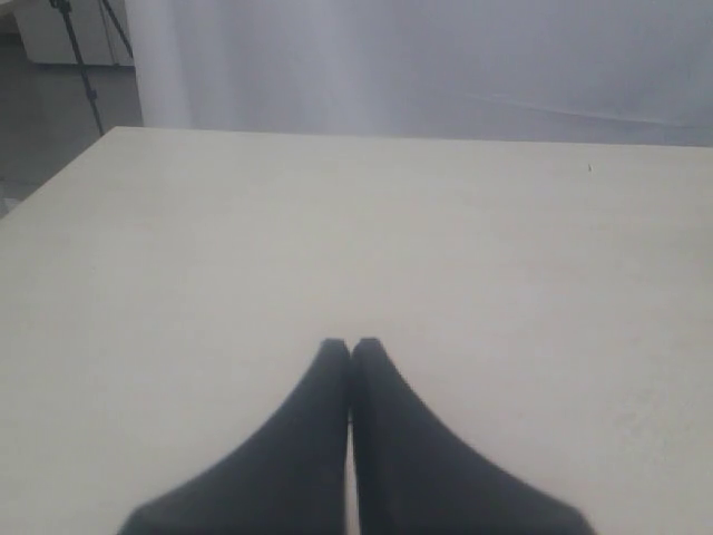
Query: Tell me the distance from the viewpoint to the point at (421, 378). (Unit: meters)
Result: About 0.345 meters
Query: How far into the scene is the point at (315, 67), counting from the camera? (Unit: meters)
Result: About 0.898 meters
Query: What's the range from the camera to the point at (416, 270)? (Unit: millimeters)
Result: About 441 millimeters
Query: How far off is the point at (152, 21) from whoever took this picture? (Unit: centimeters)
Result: About 77.8 centimeters
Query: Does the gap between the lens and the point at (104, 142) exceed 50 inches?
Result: No
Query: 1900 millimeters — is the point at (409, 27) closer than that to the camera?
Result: Yes
